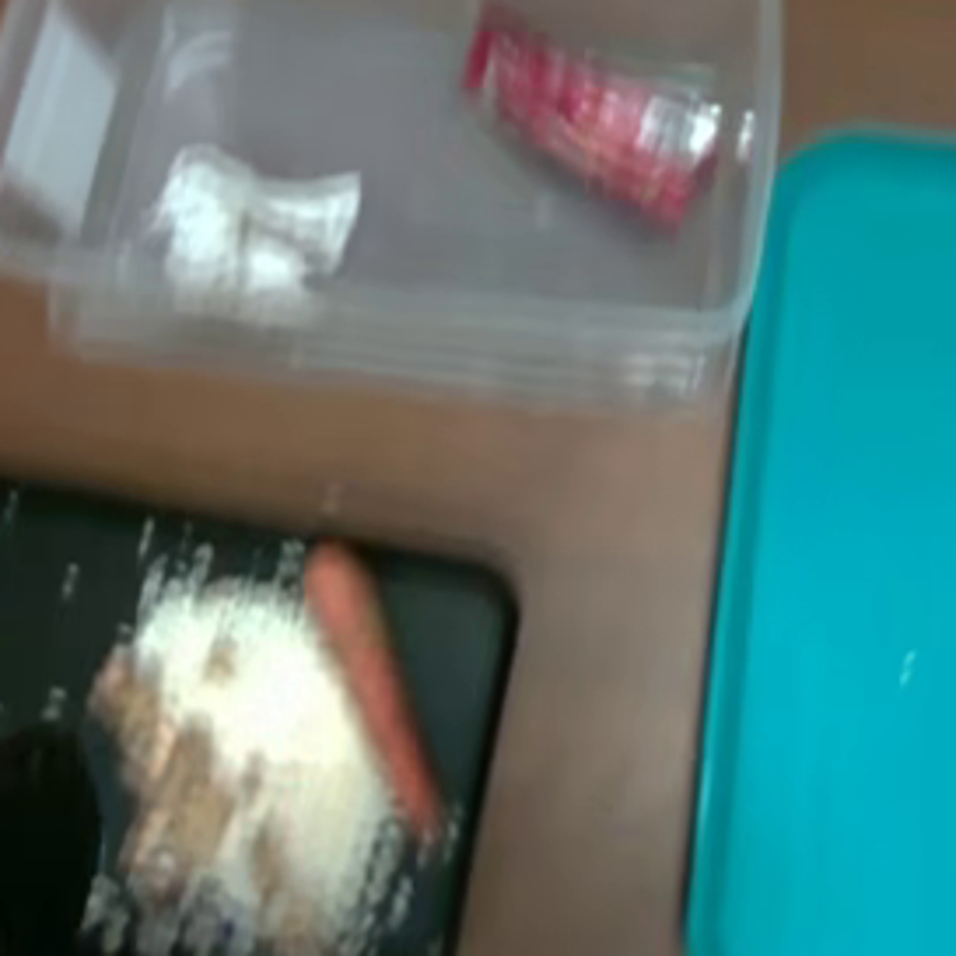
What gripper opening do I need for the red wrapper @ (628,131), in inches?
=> roughly 2.2 inches
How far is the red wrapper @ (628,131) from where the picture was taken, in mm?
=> Depth: 559 millimetres.
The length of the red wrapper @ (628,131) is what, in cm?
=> I make the red wrapper @ (628,131) about 12.9 centimetres.
